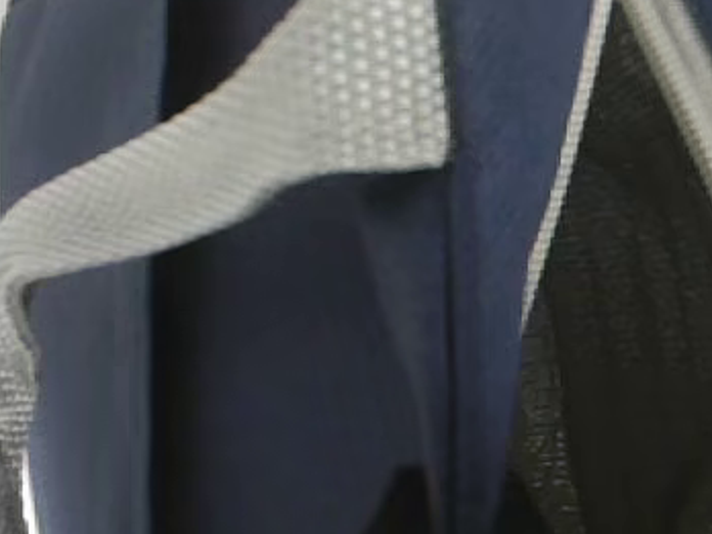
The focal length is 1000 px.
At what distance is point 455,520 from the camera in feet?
0.34

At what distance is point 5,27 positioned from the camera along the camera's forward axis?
1.018 ft

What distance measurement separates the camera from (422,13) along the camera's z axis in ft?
0.32

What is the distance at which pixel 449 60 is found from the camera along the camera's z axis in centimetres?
9.7

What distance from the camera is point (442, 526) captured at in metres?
0.10

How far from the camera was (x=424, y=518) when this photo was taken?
0.10m
